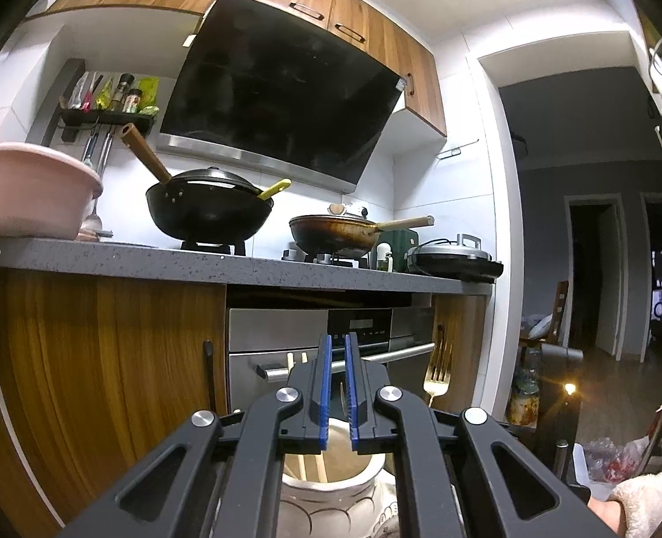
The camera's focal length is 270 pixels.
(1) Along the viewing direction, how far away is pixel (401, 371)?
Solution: Its depth is about 67.6cm.
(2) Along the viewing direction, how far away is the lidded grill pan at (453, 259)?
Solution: Its depth is about 83.2cm.
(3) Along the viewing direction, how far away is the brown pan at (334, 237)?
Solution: Its depth is about 82.9cm.
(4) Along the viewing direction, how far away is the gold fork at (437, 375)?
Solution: Its depth is about 25.3cm.
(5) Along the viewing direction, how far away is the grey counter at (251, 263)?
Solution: Its depth is about 41.1cm.
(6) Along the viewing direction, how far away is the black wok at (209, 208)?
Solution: Its depth is about 55.1cm.
